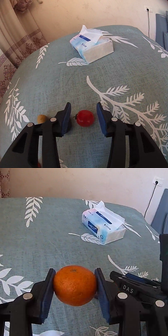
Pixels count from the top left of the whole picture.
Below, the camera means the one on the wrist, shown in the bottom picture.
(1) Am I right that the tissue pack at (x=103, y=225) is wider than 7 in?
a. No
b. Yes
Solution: a
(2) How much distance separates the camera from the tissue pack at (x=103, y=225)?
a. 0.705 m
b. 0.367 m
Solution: b
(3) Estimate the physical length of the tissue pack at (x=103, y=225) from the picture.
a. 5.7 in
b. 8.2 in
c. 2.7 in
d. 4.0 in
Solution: a
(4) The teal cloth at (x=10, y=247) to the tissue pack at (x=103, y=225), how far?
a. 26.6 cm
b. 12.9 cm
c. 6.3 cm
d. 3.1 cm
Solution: a
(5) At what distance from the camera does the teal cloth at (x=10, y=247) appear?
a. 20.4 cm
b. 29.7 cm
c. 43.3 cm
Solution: b
